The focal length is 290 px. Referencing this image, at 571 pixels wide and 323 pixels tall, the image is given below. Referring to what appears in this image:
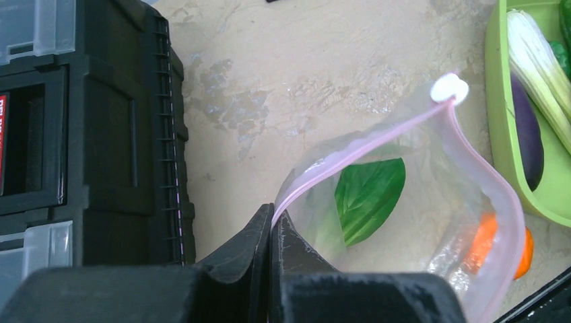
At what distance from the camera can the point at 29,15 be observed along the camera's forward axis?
0.875 feet

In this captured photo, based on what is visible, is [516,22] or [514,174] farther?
[516,22]

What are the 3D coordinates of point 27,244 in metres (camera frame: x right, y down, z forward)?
(-0.200, 0.063, 0.220)

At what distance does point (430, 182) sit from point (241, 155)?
27.5 centimetres

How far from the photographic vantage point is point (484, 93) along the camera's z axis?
429mm

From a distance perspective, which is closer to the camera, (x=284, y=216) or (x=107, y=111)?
(x=284, y=216)

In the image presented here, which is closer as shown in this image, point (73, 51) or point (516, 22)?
point (73, 51)

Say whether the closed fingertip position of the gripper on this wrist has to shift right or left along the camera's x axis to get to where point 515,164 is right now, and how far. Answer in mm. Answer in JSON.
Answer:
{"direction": "right", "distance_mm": 265}

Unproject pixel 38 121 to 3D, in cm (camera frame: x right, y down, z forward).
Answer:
(-22.2, -3.7, 25.5)

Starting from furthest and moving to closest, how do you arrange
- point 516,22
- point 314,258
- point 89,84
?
1. point 516,22
2. point 89,84
3. point 314,258

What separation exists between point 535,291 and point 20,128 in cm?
59.6

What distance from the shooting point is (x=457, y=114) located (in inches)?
16.74

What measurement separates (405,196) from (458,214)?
74 millimetres

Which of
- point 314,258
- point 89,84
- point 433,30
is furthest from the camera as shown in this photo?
point 433,30

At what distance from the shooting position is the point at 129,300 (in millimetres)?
30

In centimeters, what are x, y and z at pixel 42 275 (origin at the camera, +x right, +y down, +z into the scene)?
(-2.7, 1.2, 3.2)

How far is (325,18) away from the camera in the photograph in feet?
1.566

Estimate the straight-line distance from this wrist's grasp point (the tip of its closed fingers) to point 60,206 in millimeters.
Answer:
188

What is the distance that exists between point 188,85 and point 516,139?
45.9 cm

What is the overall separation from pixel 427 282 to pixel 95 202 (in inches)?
10.36

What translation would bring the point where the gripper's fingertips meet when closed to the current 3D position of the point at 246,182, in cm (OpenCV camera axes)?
(-5.5, 0.4, 28.0)

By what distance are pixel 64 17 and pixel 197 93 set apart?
0.212 metres

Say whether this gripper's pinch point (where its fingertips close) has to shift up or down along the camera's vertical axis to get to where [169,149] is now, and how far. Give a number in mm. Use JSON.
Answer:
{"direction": "up", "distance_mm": 40}

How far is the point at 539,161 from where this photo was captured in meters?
0.359

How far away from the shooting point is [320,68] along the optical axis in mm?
458

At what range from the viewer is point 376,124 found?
1.404 ft

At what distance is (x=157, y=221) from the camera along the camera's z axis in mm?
299
